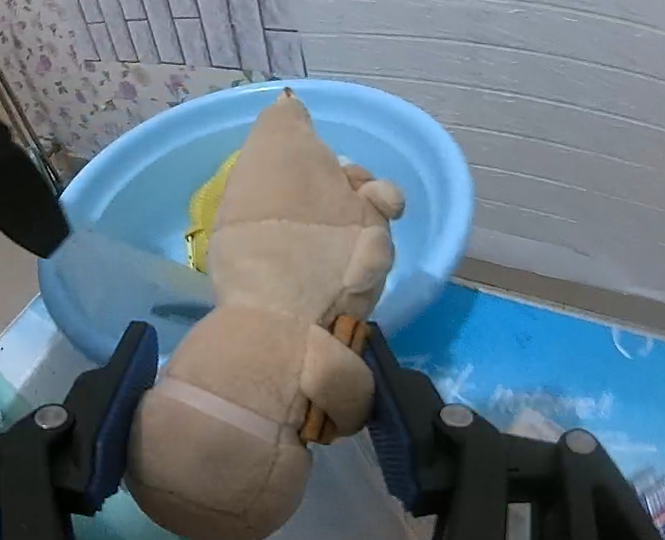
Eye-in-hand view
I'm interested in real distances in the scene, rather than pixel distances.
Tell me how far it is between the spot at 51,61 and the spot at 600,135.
135.1 cm
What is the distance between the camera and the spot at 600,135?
58.0 cm
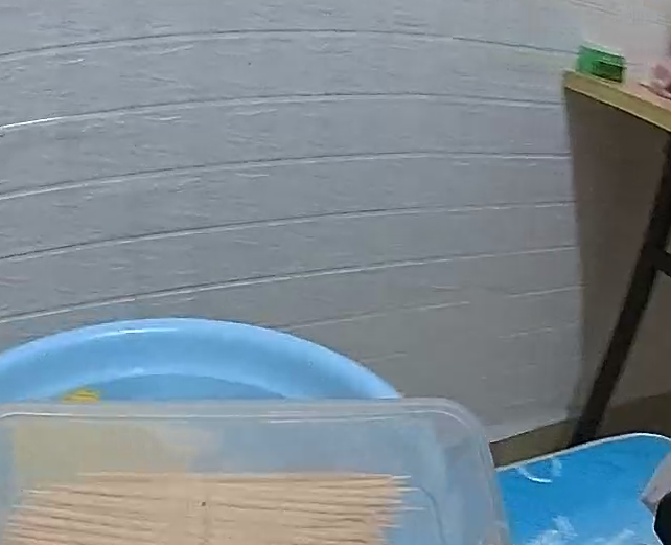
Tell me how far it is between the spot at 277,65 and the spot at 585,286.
64.3 cm
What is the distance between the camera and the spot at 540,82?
81.3 cm
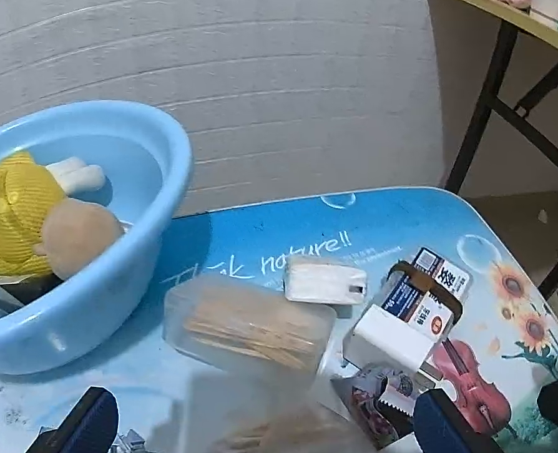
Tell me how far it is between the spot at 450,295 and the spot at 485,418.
8.5 cm
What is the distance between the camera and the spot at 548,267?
104.9 cm
